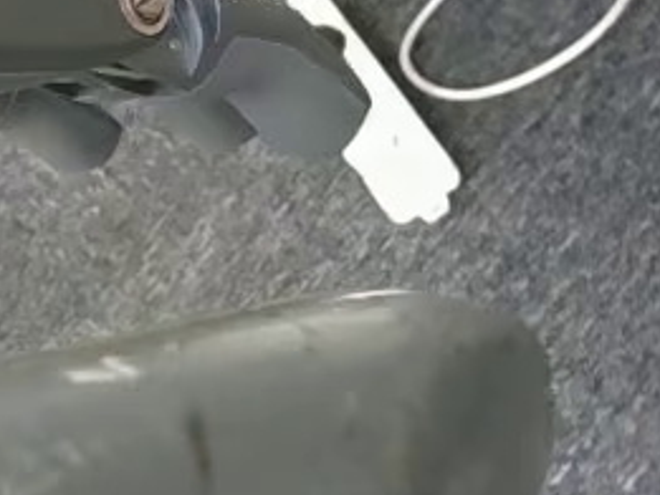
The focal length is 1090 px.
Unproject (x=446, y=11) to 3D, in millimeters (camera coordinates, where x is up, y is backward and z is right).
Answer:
(155, -795, 70)

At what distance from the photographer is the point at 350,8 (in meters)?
0.824

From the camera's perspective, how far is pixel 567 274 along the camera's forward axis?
67.1cm

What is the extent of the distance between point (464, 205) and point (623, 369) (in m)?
0.144

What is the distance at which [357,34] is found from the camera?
805mm

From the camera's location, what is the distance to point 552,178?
27.74 inches

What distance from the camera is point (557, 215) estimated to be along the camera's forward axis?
0.692 meters

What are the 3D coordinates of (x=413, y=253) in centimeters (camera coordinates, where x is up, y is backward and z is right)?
(-0.5, -71.4, 4.7)

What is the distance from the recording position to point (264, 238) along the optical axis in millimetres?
763

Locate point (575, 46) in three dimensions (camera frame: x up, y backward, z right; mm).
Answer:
(119, -740, 140)

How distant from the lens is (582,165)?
701 millimetres

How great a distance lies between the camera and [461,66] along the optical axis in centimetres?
76.8

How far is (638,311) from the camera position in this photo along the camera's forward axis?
0.647 metres

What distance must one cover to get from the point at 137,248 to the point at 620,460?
36.1 cm
